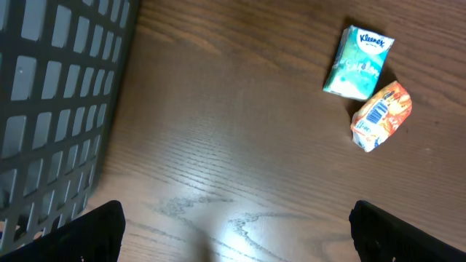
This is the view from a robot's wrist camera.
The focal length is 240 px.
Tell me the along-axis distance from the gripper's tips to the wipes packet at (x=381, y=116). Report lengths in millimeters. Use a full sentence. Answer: In the gripper's forward direction, the gap from the tips to the wipes packet at (x=381, y=116) measures 170mm.
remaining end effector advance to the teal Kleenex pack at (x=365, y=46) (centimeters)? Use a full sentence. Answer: Measured along the approach axis, the fingertips are short of the teal Kleenex pack at (x=365, y=46) by 20.3cm.
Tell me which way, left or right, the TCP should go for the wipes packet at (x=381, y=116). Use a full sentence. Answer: The wipes packet at (x=381, y=116) lies to the gripper's right.
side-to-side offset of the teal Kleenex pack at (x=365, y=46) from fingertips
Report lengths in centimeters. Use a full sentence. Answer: The TCP must translate sideways to align with the teal Kleenex pack at (x=365, y=46), by 14.4cm to the right.
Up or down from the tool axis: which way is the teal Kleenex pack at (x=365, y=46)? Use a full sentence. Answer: For pointing at the teal Kleenex pack at (x=365, y=46), the required vertical shift in the tool frame is up.
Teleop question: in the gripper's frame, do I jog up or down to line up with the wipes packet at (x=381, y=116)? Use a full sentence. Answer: For pointing at the wipes packet at (x=381, y=116), the required vertical shift in the tool frame is down.
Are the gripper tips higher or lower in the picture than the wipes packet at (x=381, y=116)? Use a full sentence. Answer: The gripper tips are lower in the picture.
